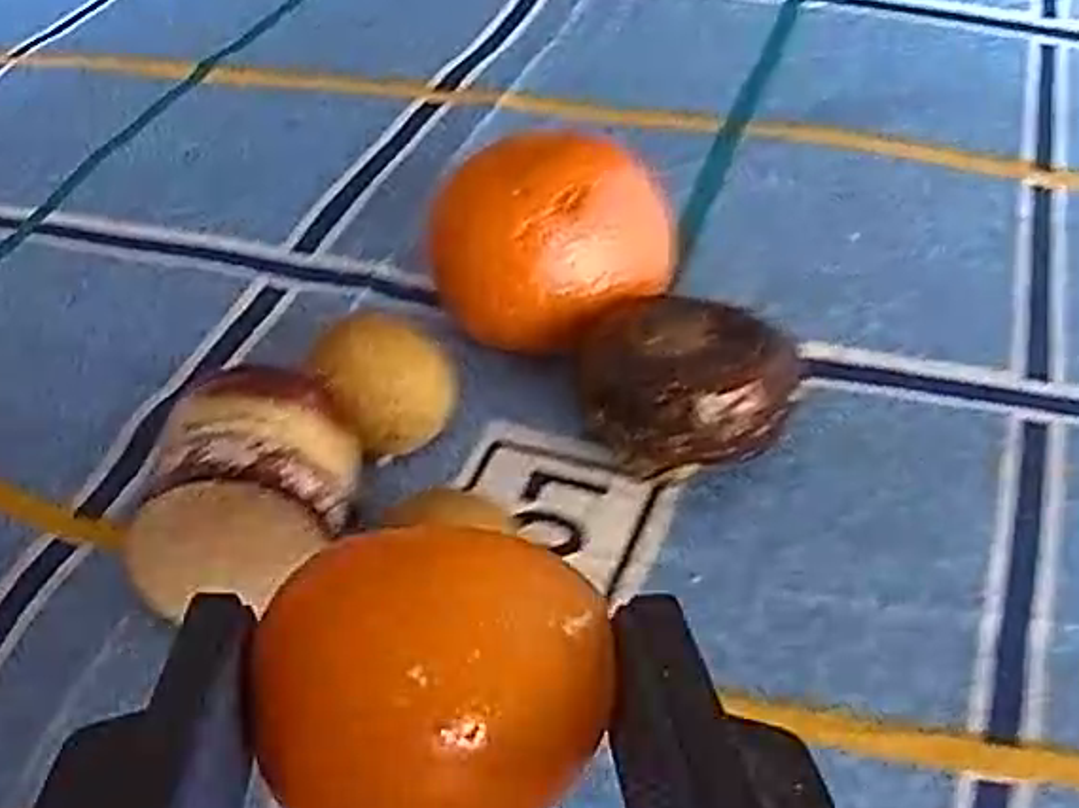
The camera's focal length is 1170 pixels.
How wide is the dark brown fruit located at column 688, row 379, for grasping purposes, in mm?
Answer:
About 37 mm.
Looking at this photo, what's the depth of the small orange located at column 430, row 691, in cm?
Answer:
I'd say 10.1 cm.
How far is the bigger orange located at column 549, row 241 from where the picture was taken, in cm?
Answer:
Roughly 20.2 cm from the viewpoint.
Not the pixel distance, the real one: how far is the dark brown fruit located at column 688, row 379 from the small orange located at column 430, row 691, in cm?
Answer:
Straight line: 9.3 cm.
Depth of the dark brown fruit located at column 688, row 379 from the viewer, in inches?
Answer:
Around 7.1 in.
